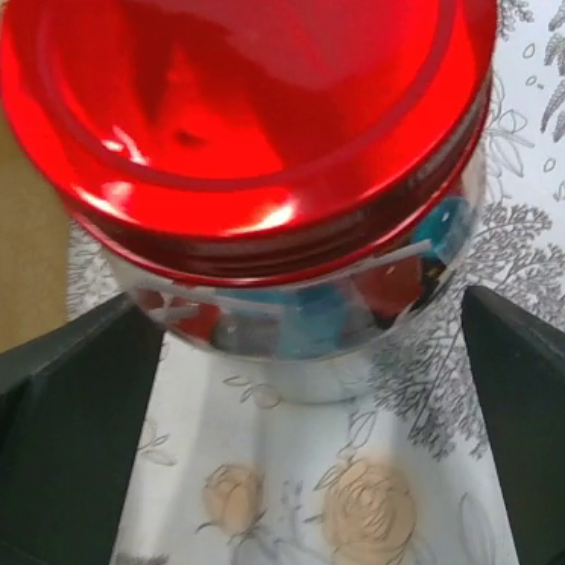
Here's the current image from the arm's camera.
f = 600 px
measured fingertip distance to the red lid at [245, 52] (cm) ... 8.7
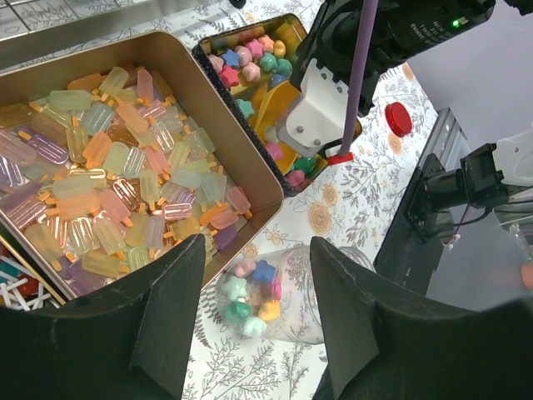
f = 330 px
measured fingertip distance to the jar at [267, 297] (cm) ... 13.5
